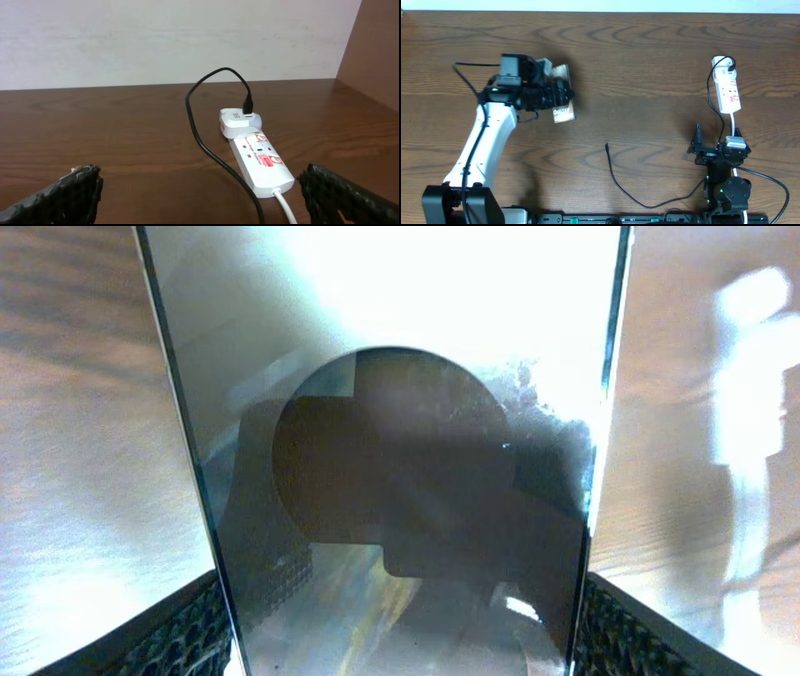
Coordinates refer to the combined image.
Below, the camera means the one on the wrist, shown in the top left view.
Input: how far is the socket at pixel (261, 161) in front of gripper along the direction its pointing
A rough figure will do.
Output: About 17 cm
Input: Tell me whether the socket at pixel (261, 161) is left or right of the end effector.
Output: Right
